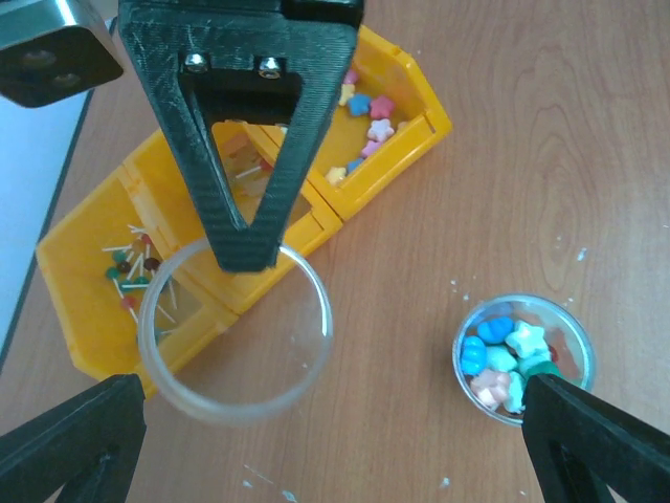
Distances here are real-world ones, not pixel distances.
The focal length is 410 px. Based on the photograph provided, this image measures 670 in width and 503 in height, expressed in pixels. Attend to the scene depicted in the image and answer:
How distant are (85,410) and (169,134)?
80mm

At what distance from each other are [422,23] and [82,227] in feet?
1.301

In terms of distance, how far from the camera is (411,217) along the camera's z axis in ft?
1.167

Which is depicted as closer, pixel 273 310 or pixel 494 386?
pixel 494 386

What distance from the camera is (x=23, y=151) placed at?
519 millimetres

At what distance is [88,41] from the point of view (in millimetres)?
141

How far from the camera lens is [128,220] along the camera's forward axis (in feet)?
1.385

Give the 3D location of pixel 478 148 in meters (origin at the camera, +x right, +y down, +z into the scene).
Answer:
(0.128, -0.091, 0.354)

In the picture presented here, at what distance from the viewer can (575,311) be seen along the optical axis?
292mm

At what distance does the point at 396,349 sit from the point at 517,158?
18.7cm

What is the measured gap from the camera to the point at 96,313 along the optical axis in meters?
0.383

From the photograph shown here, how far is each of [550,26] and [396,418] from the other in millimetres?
367

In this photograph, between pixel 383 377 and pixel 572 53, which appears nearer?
pixel 383 377

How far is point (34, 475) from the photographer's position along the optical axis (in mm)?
62

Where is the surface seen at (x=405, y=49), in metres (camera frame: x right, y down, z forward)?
(0.076, -0.206, 0.412)

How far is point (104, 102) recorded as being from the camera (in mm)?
555

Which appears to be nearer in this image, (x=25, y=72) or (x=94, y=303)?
(x=25, y=72)
